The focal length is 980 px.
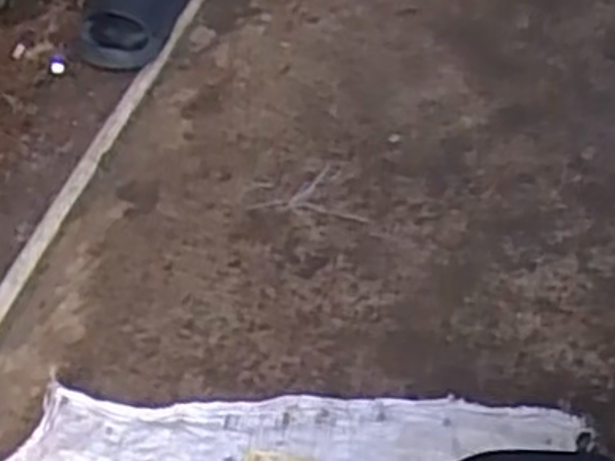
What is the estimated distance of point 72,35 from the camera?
1292 millimetres

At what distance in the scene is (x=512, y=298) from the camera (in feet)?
3.103

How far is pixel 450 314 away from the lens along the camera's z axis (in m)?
0.940

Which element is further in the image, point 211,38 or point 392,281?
point 211,38

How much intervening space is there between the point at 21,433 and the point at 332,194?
40.5cm

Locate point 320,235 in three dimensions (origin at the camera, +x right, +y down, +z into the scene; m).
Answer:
(0.015, 0.005, 1.041)

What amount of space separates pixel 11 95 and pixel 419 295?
0.585 metres

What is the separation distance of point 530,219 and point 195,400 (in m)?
0.403

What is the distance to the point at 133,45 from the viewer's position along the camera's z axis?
4.197ft

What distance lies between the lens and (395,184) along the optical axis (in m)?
1.088

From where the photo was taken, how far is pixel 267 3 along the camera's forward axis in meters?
1.403

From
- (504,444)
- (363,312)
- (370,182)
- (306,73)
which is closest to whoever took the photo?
(504,444)

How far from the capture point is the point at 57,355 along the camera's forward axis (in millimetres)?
946

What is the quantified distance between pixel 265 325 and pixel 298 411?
11.1cm

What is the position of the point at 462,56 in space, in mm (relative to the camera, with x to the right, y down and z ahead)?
(211, -238, 1315)

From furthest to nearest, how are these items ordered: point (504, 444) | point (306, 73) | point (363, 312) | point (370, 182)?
point (306, 73), point (370, 182), point (363, 312), point (504, 444)

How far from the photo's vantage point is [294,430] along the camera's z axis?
0.857 meters

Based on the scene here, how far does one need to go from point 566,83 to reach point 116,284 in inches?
23.99

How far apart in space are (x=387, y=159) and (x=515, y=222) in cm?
17.6

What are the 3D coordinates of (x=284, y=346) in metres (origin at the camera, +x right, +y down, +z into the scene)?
(-0.021, 0.108, 0.928)

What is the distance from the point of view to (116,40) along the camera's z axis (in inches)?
50.36

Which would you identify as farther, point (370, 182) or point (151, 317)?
point (370, 182)

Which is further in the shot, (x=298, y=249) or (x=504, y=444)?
(x=298, y=249)
